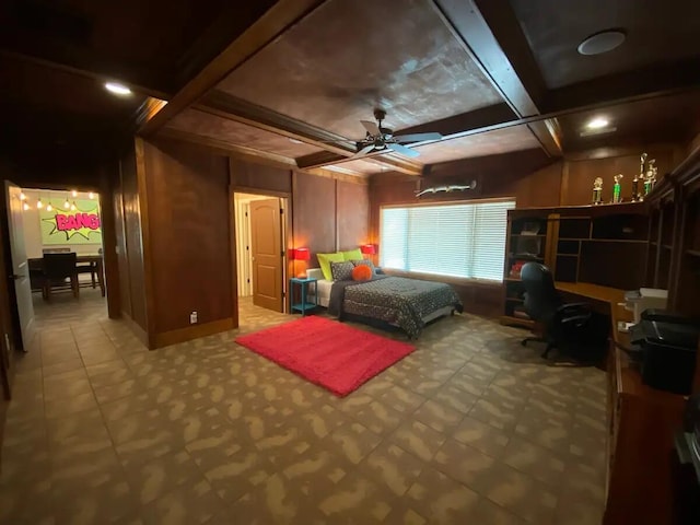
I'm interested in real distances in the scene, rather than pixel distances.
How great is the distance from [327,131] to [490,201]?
3.04 meters

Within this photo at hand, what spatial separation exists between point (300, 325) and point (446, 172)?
370 centimetres

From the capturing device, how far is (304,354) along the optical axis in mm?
3436

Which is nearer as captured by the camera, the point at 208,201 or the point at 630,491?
the point at 630,491

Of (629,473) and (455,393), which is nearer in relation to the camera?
(629,473)

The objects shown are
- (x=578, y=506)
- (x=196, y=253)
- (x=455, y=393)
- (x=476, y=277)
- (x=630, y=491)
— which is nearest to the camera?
(x=630, y=491)

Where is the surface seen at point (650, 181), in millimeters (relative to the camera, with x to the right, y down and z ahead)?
(3424, -929, 3393)

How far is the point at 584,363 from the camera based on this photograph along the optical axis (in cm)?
329

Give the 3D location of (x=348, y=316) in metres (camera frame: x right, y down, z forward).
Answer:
(-0.03, 0.87, 4.79)

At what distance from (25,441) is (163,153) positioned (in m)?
2.98

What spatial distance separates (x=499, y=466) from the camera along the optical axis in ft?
6.20

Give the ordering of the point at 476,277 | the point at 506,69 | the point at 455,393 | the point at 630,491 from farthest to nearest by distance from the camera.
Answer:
the point at 476,277
the point at 455,393
the point at 506,69
the point at 630,491

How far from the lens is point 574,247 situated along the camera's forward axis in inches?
164

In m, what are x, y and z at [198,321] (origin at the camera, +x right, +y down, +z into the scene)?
(-2.05, 0.79, 4.03)

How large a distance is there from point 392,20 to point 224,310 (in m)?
3.90

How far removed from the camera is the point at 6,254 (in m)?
3.29

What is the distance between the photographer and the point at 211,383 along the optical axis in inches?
112

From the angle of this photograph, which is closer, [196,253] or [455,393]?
[455,393]

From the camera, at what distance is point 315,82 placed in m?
2.45

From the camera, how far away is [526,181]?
15.1ft

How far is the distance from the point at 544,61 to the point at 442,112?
3.31 feet

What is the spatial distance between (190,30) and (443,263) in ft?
16.3

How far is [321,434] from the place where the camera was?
2.15 meters
